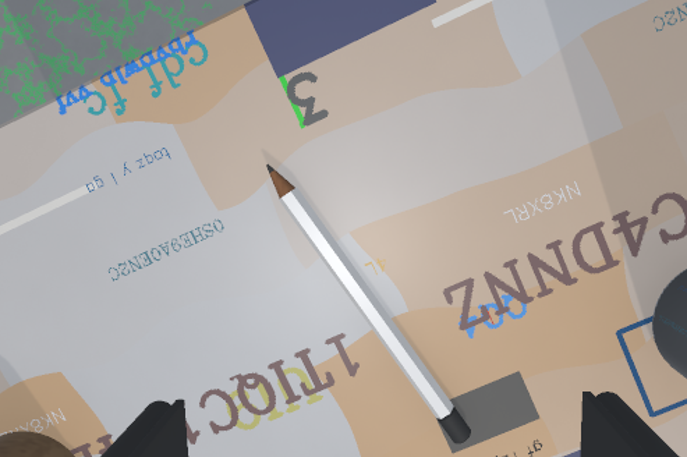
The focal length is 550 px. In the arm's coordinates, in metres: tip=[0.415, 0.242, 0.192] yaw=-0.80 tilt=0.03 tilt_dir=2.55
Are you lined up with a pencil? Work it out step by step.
Pencil: at (369, 308)
Where the gripper would land: (389, 312)
Gap right in the picture ≈ -0.009 m
Gap up in the picture ≈ 0.004 m
Picture right, in the arm's axes = (cos(yaw), sin(yaw)) = (cos(-0.80), sin(-0.80)) = (0.697, -0.717)
Picture up, in the arm's axes = (-sin(yaw), cos(yaw)) = (0.717, 0.697)
Move = gap right × picture right + gap up × picture up = -0.009 × (0.697, -0.717) + 0.004 × (0.717, 0.697) = (-0.003, 0.009) m
Target = tip + move = (0.415, 0.242) + (-0.003, 0.009) = (0.412, 0.251) m
Length of the move = √((-0.003)² + 0.009²) = 0.009 m
Lined up (within 0.02 m)? 0.009 < 0.02, so yes
